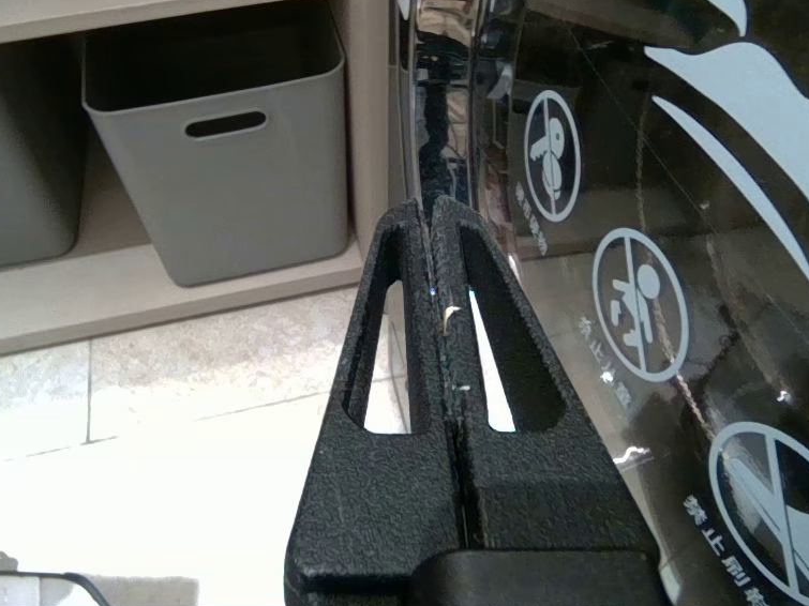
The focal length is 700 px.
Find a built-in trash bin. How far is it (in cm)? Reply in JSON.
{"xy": [223, 152], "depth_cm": 71.6}
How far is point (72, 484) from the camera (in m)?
0.766
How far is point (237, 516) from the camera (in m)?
0.738
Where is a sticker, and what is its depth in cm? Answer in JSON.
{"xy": [638, 286], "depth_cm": 22.9}
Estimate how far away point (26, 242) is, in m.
0.875
